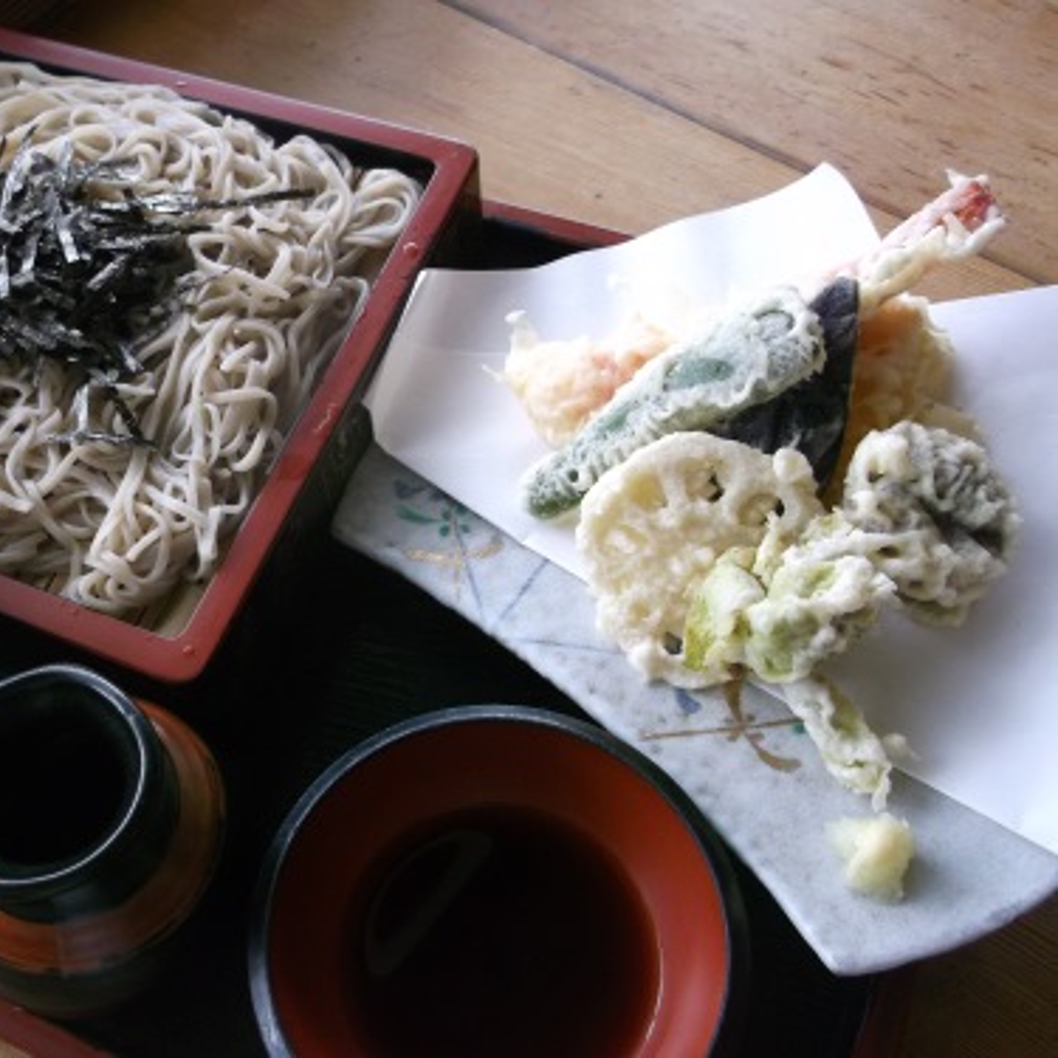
What's the distance from my viewpoint to the red and black lacquerware at <69, 836> in cm? Round it. Answer in a sentence. That's 56 cm.
What's the distance from my viewpoint to the soba noodle in cm? Round it. Answer in a sentence. That's 64 cm.
What's the distance from my viewpoint to the tempura assortment in cm? Round it. Answer in a sentence. That's 57 cm.
What's the distance from my viewpoint to the spot at <337, 142> in cm? Round it. Answer in a sentence. That's 69 cm.
What's the distance from my viewpoint to the spot at <433, 26> in cm? Round it. Answer in a sentence. That's 77 cm.
What's the distance from my viewpoint to the spot at <898, 619> in cm? Round it. Answer in a sentence. That's 58 cm.
How far is the spot at <469, 579> from where the picture was taken in cm? Round it. Answer in a sentence. The spot at <469, 579> sits about 61 cm away.
What is the direct line distance between the soba noodle at <15, 447> and the red and black lacquerware at <69, 836> in cm? Round it. Tell me briefly. About 13 cm, straight-line.
